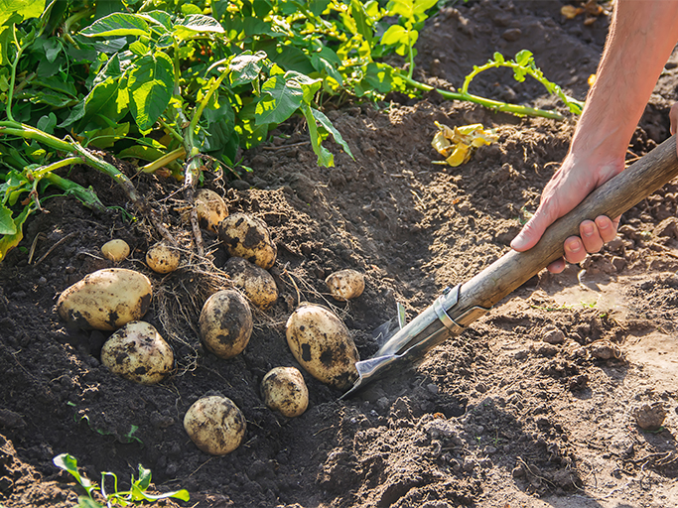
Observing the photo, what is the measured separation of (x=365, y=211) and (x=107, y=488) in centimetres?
198

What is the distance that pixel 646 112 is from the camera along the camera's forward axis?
3.77m

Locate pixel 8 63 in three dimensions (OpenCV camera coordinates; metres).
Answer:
(-1.32, -0.77, 2.18)

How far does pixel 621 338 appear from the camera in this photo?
252 cm

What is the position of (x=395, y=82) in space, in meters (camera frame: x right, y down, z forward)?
(0.41, -1.22, 3.80)

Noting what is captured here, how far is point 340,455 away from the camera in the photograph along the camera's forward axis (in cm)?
195

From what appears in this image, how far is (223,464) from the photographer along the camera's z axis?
6.31 feet

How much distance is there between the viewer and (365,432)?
2045 mm

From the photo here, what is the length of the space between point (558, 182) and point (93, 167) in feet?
6.21

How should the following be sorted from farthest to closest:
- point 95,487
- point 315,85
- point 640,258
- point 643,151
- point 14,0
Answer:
point 643,151
point 640,258
point 315,85
point 14,0
point 95,487

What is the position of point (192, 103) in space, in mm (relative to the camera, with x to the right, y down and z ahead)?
(-790, -810, 2901)

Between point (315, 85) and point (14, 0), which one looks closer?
point (14, 0)

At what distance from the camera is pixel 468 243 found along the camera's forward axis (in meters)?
3.11

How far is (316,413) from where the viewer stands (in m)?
2.15

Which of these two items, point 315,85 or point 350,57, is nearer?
point 315,85

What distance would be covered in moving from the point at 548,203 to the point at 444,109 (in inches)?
79.7

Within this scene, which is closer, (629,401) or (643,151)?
(629,401)

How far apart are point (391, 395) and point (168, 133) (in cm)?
163

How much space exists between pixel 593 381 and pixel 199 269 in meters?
1.74

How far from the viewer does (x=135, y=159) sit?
8.37 ft

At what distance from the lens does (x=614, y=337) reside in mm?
2499

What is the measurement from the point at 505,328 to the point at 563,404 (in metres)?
0.53

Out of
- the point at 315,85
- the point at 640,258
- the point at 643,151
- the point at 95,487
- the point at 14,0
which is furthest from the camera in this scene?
the point at 643,151
